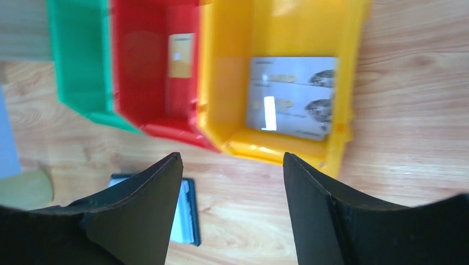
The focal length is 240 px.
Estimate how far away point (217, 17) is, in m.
0.197
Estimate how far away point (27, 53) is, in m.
0.295
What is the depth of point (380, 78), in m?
0.209
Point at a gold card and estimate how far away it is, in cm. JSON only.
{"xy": [181, 42], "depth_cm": 29.9}
